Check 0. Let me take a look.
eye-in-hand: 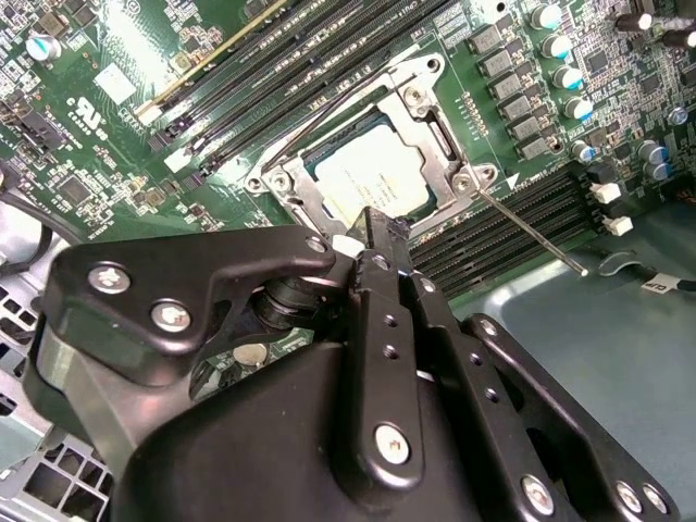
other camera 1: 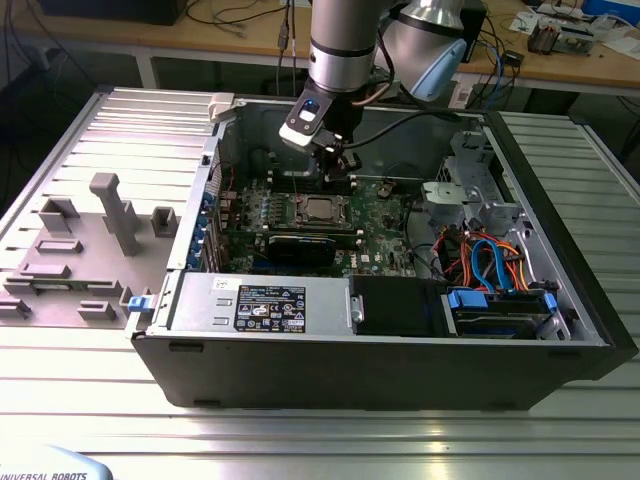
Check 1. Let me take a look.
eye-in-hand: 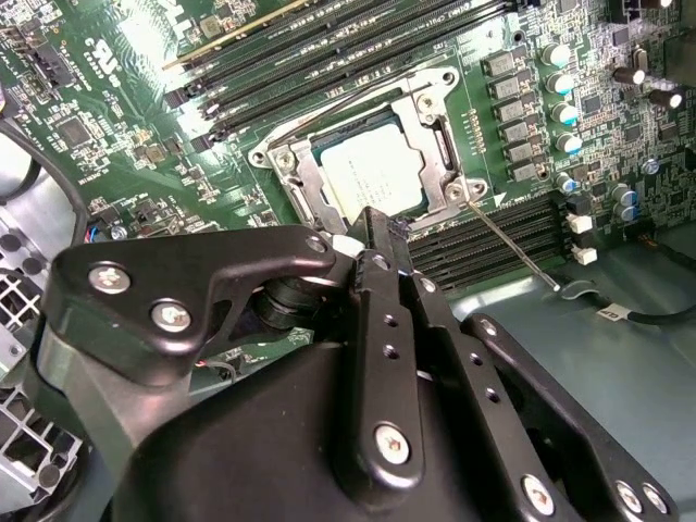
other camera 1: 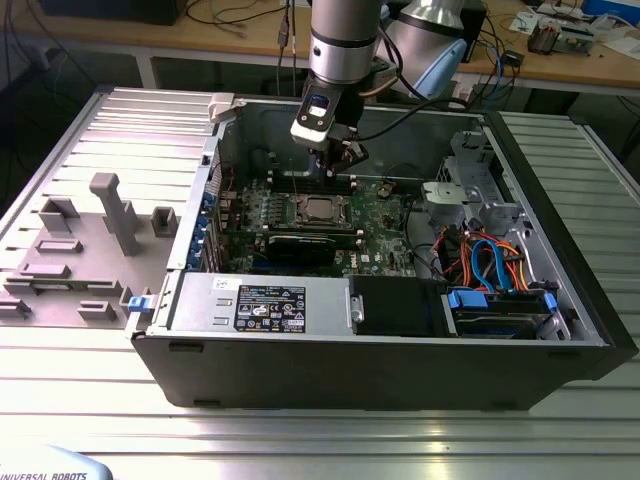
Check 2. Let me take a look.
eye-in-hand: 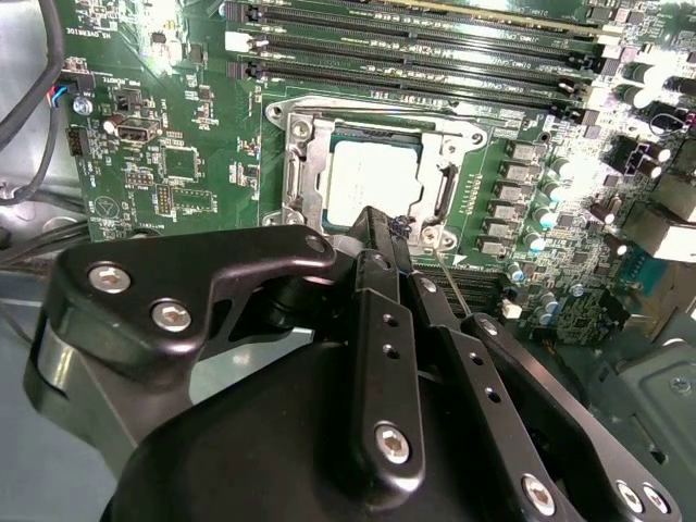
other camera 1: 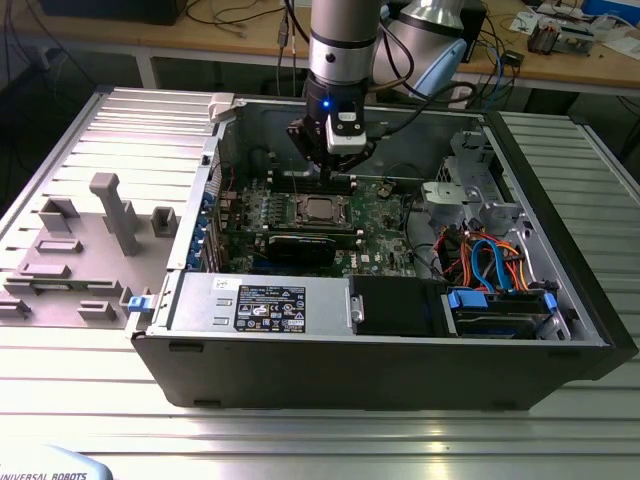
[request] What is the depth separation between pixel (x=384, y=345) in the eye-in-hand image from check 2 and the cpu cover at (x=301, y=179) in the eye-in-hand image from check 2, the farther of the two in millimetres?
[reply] 122
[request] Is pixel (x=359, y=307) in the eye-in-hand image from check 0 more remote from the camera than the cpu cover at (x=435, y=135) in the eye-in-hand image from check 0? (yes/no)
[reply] No.
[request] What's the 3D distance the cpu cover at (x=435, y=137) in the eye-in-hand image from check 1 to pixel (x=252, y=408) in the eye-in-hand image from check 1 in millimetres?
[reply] 161
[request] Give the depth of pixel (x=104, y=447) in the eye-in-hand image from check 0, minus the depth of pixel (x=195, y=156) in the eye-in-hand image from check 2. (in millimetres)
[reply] -142
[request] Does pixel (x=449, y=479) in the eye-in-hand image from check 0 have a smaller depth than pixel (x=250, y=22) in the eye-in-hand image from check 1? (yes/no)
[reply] Yes.
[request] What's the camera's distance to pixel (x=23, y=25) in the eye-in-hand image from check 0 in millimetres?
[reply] 168
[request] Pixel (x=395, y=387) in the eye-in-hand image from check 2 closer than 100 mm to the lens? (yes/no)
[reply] Yes.
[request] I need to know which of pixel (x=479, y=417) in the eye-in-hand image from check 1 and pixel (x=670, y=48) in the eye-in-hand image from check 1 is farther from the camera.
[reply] pixel (x=670, y=48) in the eye-in-hand image from check 1
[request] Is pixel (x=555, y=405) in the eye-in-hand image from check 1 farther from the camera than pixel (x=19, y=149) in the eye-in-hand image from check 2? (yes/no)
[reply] No.
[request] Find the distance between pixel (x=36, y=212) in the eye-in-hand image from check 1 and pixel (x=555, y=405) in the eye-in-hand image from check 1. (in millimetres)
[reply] 265
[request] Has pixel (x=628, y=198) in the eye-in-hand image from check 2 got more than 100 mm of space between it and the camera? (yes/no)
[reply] Yes.
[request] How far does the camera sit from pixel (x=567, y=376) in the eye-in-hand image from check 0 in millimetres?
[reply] 180
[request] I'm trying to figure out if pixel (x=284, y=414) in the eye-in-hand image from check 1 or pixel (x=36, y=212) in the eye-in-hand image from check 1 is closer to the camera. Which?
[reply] pixel (x=284, y=414) in the eye-in-hand image from check 1
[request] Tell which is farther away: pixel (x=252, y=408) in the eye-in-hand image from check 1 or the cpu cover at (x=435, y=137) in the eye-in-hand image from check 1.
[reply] cpu cover at (x=435, y=137) in the eye-in-hand image from check 1
